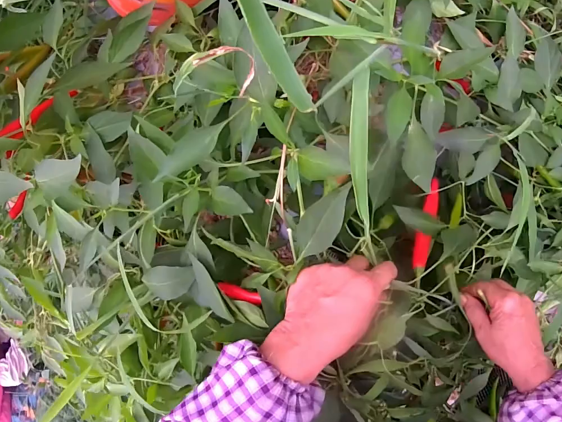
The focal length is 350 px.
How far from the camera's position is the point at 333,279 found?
0.295m

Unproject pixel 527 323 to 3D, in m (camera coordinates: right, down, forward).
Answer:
(0.233, 0.108, 0.256)

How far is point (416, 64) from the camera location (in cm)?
25.8

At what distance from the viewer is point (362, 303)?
28.1 centimetres

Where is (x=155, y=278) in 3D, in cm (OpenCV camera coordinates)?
(-13.0, 6.4, 32.9)

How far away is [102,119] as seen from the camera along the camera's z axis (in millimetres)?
313

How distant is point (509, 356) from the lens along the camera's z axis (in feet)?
0.824

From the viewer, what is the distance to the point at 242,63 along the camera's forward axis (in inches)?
9.10

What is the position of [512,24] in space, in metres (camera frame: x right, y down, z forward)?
(0.241, -0.221, 0.281)

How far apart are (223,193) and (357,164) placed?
17.4cm

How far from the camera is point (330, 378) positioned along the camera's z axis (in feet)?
1.061

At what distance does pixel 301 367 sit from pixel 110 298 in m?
0.201

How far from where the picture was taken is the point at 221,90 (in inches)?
10.42

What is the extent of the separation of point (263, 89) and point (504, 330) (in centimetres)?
30.5

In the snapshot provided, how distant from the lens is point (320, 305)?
0.940 ft

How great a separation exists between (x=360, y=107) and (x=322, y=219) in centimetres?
15.3
